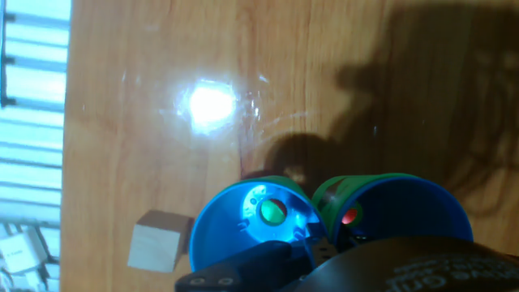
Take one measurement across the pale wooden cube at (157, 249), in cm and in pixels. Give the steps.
Physical size: about 6.4 cm
Edge pixels: (153, 270), (165, 212)
Apparent size = sqrt((165 - 153)^2 + (270 - 212)^2) = 59 px
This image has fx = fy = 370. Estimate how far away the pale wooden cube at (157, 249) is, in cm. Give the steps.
Distance from the camera = focal length * physical size / apparent size = 370 * 6.4 / 59 = 40.1 cm
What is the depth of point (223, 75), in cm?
41.3
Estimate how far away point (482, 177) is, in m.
0.432
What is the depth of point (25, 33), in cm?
40.7
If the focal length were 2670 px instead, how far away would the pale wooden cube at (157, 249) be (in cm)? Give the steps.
Distance from the camera = focal length * physical size / apparent size = 2670 * 6.4 / 59 = 289.6 cm
